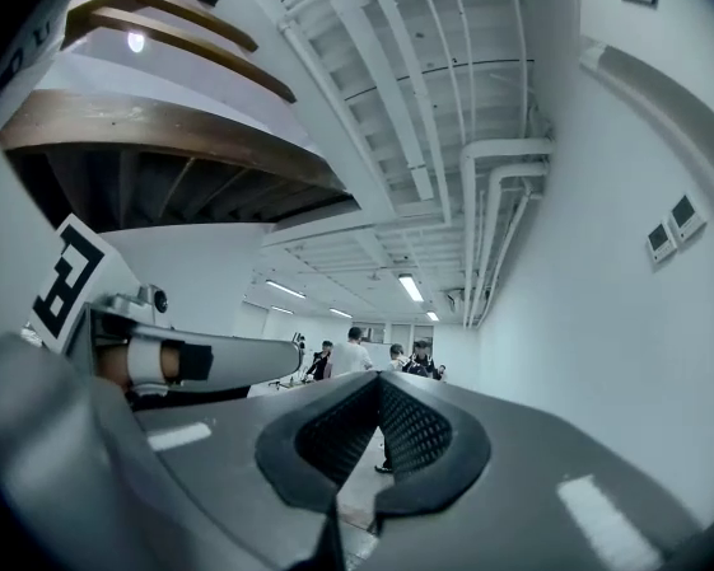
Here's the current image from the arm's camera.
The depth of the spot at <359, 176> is 1.174 m.
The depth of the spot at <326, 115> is 0.806 m.
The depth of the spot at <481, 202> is 1.035 m.
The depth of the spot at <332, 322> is 4.157 m.
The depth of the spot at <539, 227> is 0.875 m.
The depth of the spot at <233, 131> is 0.579 m.
